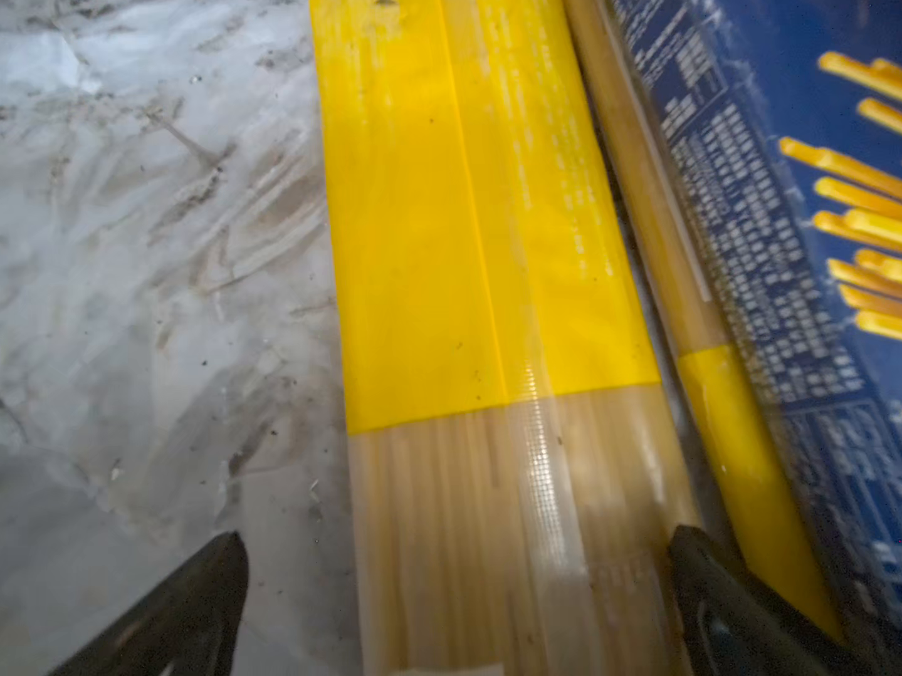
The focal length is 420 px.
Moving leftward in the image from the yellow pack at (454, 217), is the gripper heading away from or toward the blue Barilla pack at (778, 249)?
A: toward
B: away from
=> B
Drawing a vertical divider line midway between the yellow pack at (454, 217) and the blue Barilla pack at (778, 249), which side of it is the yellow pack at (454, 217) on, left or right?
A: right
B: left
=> B
